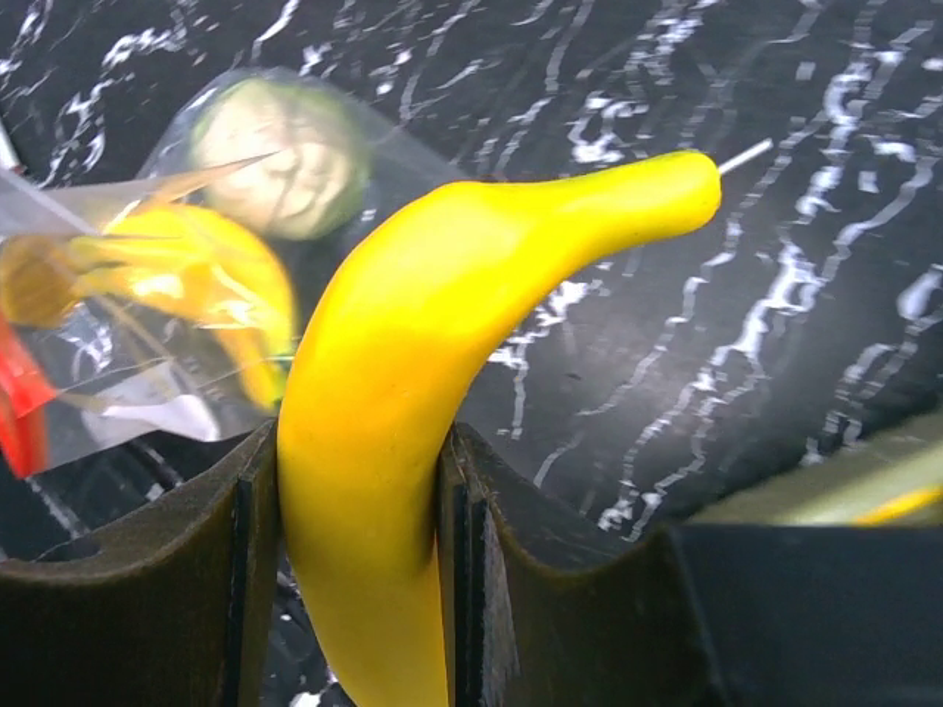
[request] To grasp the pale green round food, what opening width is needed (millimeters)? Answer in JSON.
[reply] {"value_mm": 94}
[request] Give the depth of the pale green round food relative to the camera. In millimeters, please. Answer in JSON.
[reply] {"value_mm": 326}
